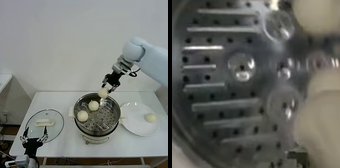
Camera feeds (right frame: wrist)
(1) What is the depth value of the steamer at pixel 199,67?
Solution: 39.4 cm
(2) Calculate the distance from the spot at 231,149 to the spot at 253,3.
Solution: 18.9 cm
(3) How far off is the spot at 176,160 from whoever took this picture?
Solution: 33.3 cm
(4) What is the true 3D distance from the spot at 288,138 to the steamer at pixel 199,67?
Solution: 14.2 cm
